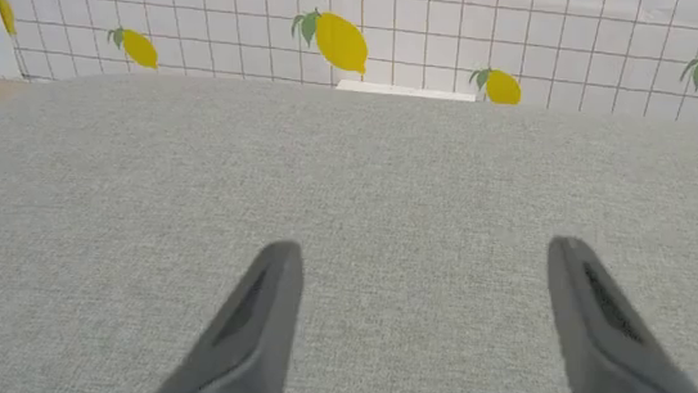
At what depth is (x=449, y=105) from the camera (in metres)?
0.462

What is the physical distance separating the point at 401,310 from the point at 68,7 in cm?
94.9

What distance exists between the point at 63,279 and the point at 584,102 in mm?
808

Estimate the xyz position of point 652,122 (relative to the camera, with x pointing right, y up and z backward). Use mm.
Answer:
(218, 54, -434)

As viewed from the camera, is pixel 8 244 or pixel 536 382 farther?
pixel 8 244

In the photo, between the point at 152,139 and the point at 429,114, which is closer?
the point at 152,139

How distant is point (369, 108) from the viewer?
1.470ft

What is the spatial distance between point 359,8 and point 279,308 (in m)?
0.880

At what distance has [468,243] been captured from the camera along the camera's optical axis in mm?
302

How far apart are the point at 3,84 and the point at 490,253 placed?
1083 mm

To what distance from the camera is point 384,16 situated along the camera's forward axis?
0.919m

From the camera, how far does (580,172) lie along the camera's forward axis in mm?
358

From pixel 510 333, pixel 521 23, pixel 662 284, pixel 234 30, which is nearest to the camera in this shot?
pixel 510 333

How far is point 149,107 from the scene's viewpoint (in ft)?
1.456

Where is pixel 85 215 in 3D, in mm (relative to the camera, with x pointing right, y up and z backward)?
(-135, -10, -332)

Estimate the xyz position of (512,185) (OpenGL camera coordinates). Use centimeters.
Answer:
(9.2, 0.7, -34.6)

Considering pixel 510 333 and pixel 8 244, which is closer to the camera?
pixel 510 333

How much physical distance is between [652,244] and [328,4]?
72.2cm

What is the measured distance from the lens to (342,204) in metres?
0.330

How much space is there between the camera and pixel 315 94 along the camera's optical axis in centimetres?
47.3

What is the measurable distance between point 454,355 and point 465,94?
29.56 inches

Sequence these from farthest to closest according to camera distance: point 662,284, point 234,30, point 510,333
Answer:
point 234,30, point 662,284, point 510,333

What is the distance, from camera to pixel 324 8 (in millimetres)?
933
